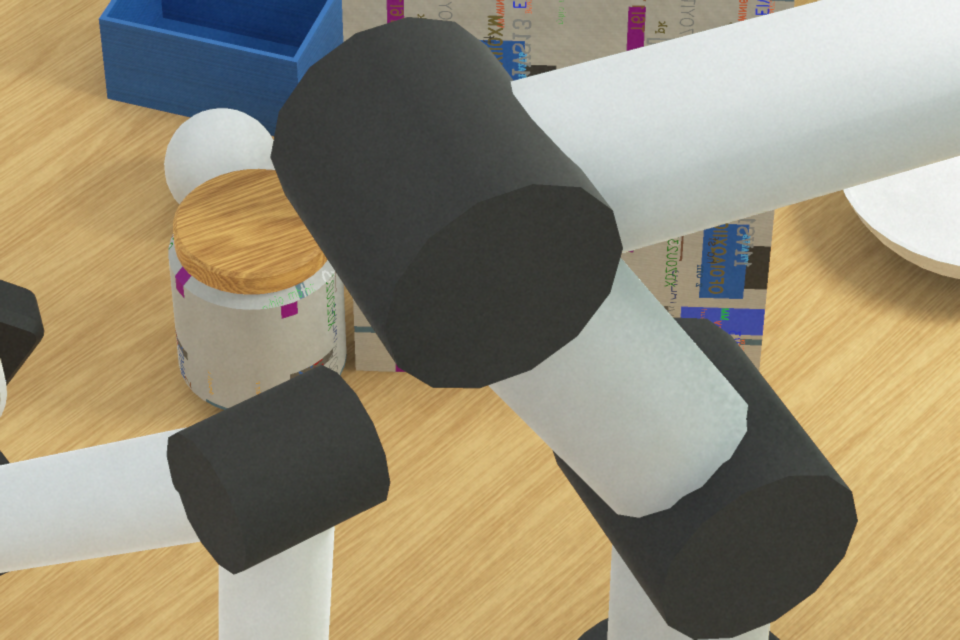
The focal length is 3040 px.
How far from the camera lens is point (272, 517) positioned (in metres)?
1.02

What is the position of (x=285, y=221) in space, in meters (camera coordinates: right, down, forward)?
(-0.097, -0.049, 1.520)

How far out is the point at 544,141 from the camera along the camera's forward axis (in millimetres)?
1071

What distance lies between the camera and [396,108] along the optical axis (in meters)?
1.07

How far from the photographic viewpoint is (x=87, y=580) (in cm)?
148.6

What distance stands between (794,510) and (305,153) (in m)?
0.28

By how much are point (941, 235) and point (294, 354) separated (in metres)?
0.37

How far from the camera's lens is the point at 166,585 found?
1.48 meters

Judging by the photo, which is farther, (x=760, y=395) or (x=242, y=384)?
(x=242, y=384)

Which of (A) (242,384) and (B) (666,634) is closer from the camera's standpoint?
(B) (666,634)

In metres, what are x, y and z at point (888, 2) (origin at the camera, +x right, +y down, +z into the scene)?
(0.155, -0.120, 1.150)

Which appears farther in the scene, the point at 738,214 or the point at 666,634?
the point at 666,634

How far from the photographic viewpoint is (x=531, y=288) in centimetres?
107.8

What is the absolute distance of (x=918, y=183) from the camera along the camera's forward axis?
5.533 ft

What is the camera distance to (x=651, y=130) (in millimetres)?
1096

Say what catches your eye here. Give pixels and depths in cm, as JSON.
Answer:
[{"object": "bin", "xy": [211, 65], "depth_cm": 169.8}]

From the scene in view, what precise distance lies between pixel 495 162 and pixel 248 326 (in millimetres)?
481

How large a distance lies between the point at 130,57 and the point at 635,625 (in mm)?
555
